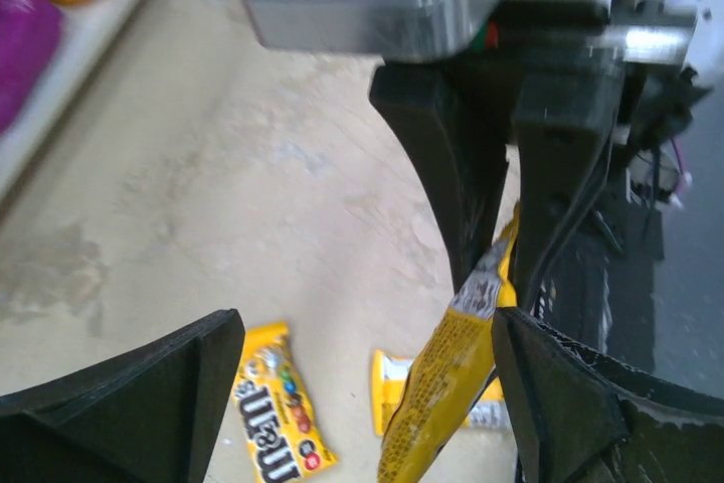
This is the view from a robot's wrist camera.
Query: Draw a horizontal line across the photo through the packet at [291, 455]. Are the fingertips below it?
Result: No.
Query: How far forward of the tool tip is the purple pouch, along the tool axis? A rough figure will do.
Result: 275 millimetres in the pointing direction.
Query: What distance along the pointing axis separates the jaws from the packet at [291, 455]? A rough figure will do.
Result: I'd say 19 millimetres.
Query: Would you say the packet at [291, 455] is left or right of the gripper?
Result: Pretty sure it's left.
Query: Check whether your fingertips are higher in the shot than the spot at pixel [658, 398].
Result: Yes.
